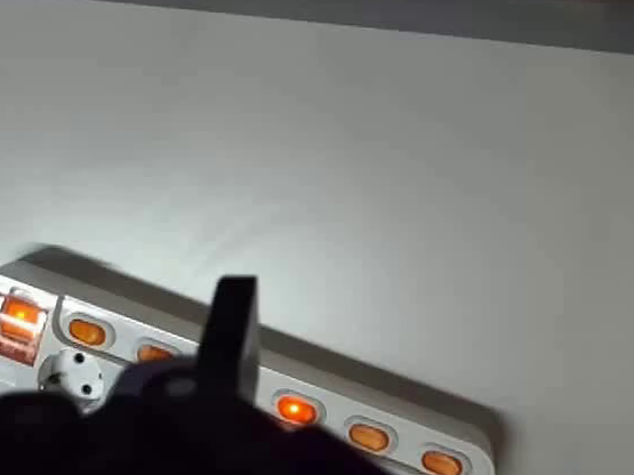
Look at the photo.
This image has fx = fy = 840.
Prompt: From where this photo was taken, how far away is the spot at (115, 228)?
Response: It's 500 millimetres away.

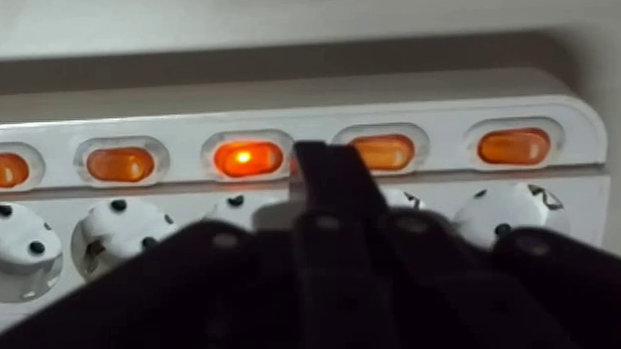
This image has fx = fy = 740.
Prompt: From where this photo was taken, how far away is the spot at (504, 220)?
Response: It's 273 millimetres away.

